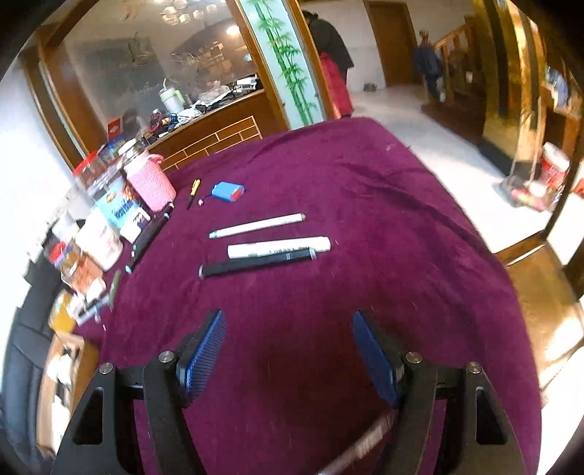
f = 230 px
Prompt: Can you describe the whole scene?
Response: A table with a dark purple cloth has pen-like items lying on it, and jars and bottles are crowded along its left side. Behind it are a wooden-framed mirror, a panel with a green bamboo design and a brown door. People are standing in the blurry background, and black gripper fingers with blue pads reach in from the bottom.

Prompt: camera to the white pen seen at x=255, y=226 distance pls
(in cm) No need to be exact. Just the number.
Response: 30

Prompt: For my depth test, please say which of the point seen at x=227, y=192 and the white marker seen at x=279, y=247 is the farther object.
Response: point seen at x=227, y=192

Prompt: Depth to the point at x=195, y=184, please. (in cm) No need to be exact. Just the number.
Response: 47

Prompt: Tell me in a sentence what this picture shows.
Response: A two-fingered gripper is held over a purple-covered table with several pens or markers and a small blue item on it.

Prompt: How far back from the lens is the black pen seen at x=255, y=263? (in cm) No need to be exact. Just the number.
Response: 25

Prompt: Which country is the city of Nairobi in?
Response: Nairobi is in Kenya.

